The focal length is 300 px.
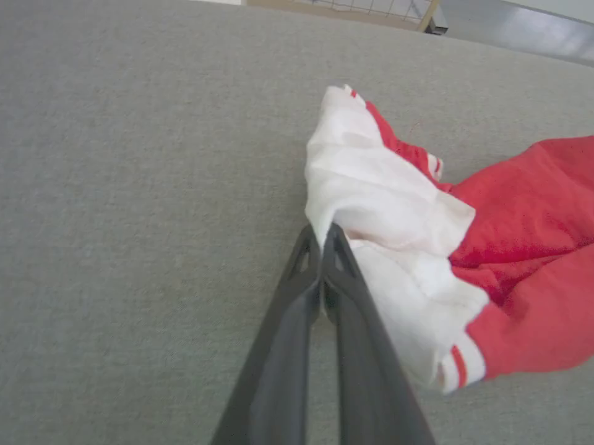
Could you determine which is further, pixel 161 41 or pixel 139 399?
pixel 161 41

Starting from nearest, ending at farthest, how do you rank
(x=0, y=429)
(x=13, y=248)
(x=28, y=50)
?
1. (x=0, y=429)
2. (x=13, y=248)
3. (x=28, y=50)

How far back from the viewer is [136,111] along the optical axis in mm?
210

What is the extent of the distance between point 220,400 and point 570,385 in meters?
0.225

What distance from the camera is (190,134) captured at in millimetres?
208

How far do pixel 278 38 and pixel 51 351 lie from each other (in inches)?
10.91

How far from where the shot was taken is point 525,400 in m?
0.182

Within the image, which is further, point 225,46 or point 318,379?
point 225,46

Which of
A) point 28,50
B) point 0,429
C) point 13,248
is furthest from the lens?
point 28,50

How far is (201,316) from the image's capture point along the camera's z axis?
0.171 metres

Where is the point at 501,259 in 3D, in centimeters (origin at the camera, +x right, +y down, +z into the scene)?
(11.5, 2.1, 16.4)

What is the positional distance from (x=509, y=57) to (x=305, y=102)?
0.257 metres

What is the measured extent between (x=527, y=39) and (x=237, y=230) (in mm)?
1298

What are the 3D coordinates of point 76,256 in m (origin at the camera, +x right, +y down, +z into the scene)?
(-0.124, 0.019, 0.173)

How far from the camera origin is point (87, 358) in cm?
15.9

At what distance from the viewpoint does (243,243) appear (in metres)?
0.186

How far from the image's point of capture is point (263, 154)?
21.0cm

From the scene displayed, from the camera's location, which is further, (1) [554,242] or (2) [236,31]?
(2) [236,31]

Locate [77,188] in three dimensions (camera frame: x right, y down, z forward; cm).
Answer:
(-13.4, -2.1, 18.6)

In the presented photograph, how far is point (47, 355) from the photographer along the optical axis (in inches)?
6.18

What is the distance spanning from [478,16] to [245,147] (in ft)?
3.799

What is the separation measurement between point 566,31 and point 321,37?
1.266 metres

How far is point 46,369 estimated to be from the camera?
0.155 metres
